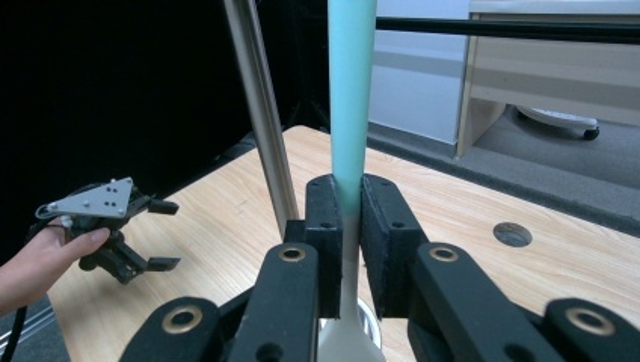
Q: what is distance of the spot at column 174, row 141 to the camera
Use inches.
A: approx. 52.4in
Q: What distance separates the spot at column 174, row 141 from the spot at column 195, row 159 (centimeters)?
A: approx. 13.5cm
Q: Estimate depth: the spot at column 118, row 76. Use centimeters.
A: approx. 109.2cm
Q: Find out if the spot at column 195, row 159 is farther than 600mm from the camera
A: yes
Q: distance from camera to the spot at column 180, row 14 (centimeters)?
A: approx. 117.2cm
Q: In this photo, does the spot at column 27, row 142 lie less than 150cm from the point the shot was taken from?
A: yes
